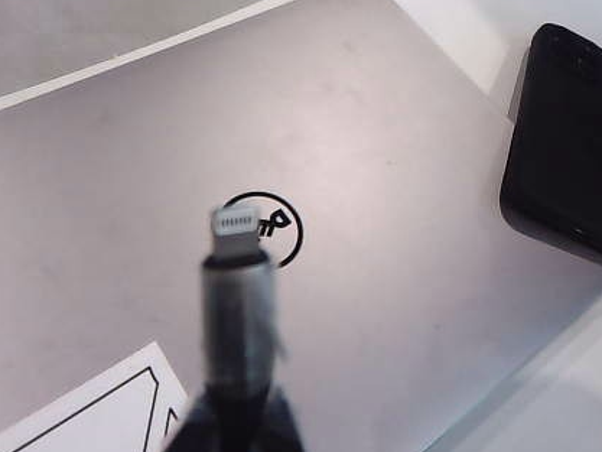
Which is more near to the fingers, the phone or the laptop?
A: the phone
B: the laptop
B
